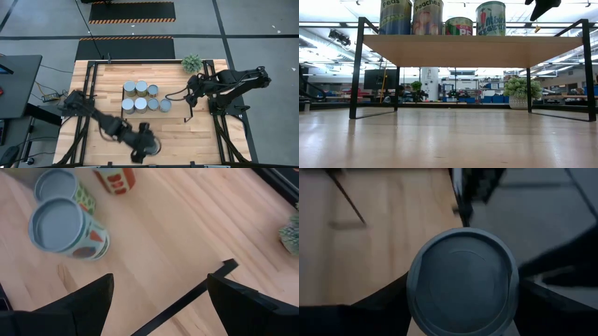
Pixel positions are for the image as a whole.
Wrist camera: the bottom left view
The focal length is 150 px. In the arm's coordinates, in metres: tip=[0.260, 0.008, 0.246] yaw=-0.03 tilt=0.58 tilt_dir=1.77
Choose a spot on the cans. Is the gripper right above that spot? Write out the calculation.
Cans: pixel (58, 224)
Going straight down, the gripper lands at: (167, 282)
Offset right in the picture ≈ -0.117 m
Offset up in the picture ≈ 0.061 m
Picture right, in the arm's axes = (cos(yaw), sin(yaw)) = (cos(-0.03), sin(-0.03)) = (1.000, -0.030)
Picture up, in the arm's axes = (-sin(yaw), cos(yaw)) = (0.030, 1.000)
Move = offset right × picture right + offset up × picture up = -0.117 × (1.000, -0.030) + 0.061 × (0.030, 1.000) = (-0.115, 0.065) m
Target = tip + move = (0.260, 0.008) + (-0.115, 0.065) = (0.145, 0.073) m
Length of the move = √((-0.115)² + 0.065²) = 0.132 m
Lined up (within 0.02 m)? 0.132 ≥ 0.02, so no
